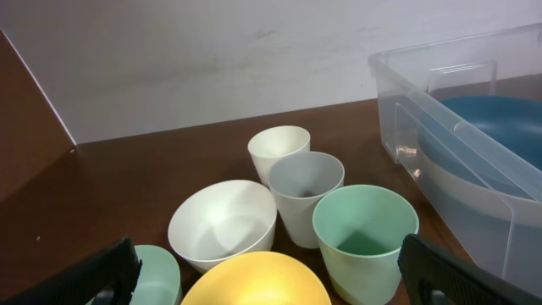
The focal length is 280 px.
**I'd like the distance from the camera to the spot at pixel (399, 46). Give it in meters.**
About 0.541m.

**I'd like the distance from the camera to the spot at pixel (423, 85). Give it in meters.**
About 0.410m.

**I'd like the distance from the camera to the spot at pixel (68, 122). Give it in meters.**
About 0.667m.

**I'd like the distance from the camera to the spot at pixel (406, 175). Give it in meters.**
About 0.365m.

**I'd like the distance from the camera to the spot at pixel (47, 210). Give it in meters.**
About 0.458m.

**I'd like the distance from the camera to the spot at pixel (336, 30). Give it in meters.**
About 0.533m.

